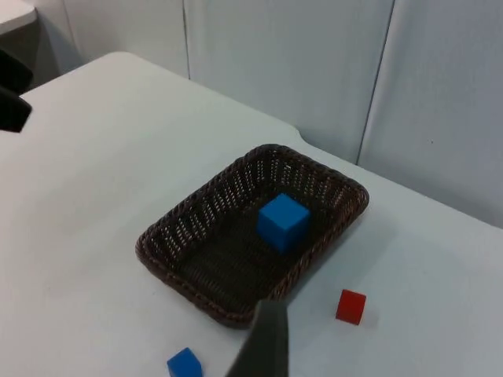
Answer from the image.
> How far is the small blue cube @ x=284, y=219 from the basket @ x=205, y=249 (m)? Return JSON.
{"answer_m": 0.120}
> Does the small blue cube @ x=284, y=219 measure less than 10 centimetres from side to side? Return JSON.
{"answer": true}
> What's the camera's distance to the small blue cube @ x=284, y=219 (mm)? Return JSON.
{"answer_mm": 634}
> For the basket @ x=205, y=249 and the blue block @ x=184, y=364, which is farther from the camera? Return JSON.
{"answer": "basket"}
